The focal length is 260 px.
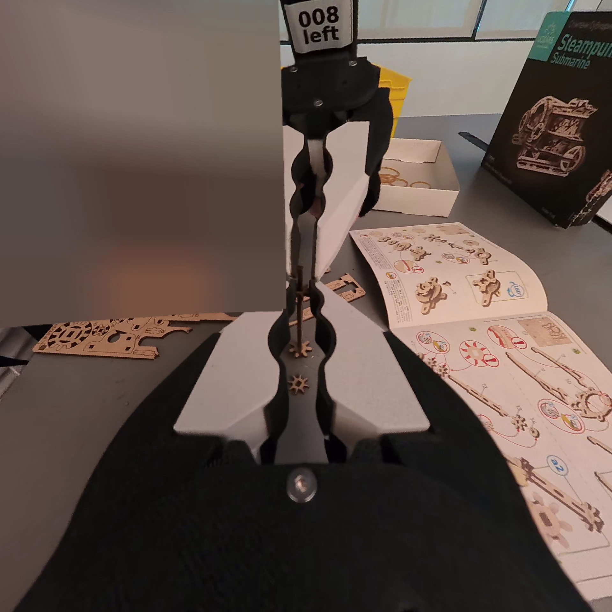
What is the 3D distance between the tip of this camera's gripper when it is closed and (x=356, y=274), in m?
0.12

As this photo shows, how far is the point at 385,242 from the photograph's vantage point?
0.921 feet

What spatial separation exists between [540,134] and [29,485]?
1.895 feet

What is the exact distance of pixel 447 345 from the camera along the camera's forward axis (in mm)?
200

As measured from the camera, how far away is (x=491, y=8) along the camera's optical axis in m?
2.06

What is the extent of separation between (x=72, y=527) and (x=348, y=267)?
0.25m

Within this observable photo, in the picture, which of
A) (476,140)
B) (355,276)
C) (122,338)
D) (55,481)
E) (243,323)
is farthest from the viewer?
(476,140)

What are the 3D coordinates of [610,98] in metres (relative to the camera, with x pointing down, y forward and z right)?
(-0.200, 0.249, 0.295)

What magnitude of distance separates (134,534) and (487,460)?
72mm

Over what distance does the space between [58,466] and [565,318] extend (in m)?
0.38

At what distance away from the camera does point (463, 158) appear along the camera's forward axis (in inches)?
17.89

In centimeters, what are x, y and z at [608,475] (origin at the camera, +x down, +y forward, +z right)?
(9.5, 14.4, 16.9)

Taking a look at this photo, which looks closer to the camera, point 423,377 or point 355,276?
point 423,377

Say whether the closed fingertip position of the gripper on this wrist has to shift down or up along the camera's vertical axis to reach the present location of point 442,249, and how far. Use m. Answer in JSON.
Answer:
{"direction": "up", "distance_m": 0.045}

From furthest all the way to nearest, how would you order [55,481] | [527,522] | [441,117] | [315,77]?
[441,117], [315,77], [55,481], [527,522]

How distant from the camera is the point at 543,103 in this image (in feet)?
1.03

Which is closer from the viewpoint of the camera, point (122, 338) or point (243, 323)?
point (243, 323)

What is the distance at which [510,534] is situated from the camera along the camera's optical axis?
0.154ft

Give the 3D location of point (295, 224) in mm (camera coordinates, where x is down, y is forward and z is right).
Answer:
(-44, 139, -6)

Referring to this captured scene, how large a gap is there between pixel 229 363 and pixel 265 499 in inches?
1.68

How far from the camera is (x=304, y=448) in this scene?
0.513 feet

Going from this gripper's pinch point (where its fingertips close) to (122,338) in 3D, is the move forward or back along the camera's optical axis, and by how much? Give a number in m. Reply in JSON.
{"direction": "forward", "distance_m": 0.054}

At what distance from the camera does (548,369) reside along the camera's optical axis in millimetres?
186

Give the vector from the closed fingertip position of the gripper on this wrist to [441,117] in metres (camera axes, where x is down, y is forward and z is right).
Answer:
(-0.447, 0.474, 0.334)

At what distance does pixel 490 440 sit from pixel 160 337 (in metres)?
0.22

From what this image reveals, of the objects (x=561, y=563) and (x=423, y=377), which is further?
(x=561, y=563)

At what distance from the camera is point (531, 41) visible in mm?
2179
